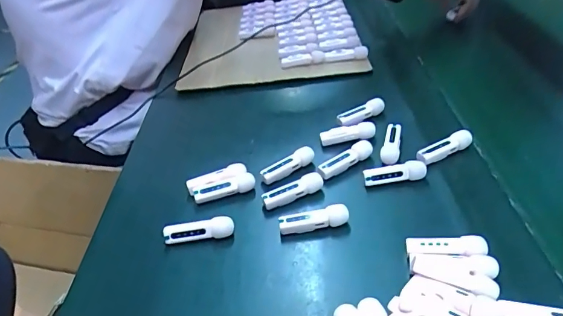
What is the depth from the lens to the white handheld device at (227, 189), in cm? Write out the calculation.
Edge pixels: (193, 198), (255, 178)
Physical size across the view ~ 6.7 cm
Size in pixels = sqrt((255 - 193)**2 + (198 - 178)**2) = 65 px
Focal length ~ 420 px
Depth = focal length * physical size / size in pixels = 420 * 6.7 / 65 = 43.3 cm
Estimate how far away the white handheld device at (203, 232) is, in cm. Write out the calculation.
Edge pixels: (164, 238), (234, 225)
Physical size across the view ~ 6.7 cm
Size in pixels = sqrt((234 - 164)**2 + (238 - 225)**2) = 71 px
Depth = focal length * physical size / size in pixels = 420 * 6.7 / 71 = 39.6 cm
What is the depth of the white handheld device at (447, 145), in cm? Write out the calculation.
Edge pixels: (418, 160), (471, 133)
Physical size across the view ~ 6.4 cm
Size in pixels = sqrt((471 - 418)**2 + (160 - 133)**2) = 59 px
Depth = focal length * physical size / size in pixels = 420 * 6.4 / 59 = 45.6 cm
